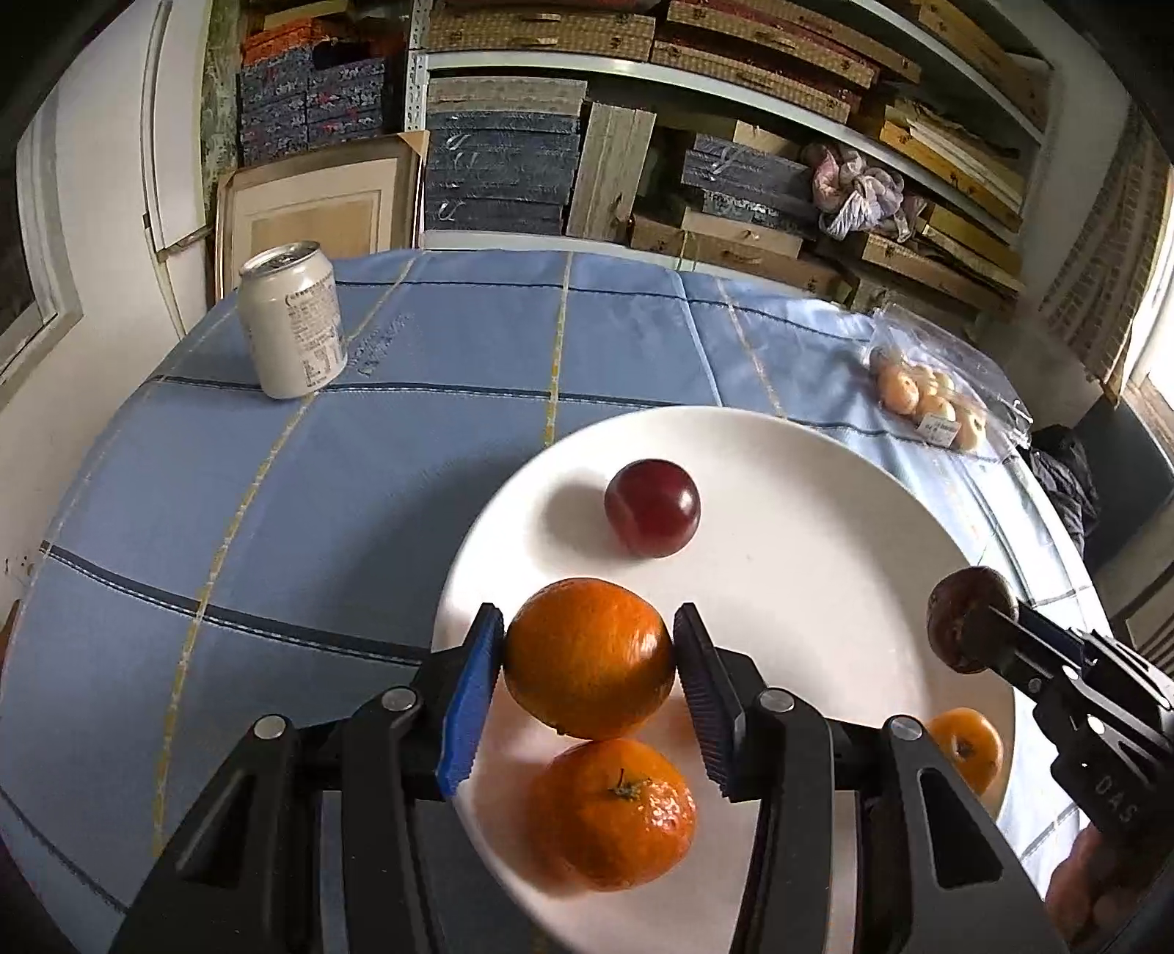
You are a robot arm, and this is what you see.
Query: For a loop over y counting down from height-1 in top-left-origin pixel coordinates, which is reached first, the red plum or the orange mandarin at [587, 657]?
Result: the orange mandarin
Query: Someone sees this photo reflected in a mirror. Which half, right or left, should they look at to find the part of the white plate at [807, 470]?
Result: left
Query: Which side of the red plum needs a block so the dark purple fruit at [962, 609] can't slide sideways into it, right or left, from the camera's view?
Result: right
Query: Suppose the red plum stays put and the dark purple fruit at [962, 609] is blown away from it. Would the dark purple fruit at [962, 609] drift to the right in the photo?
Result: yes
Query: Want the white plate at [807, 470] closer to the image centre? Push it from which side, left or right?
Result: right
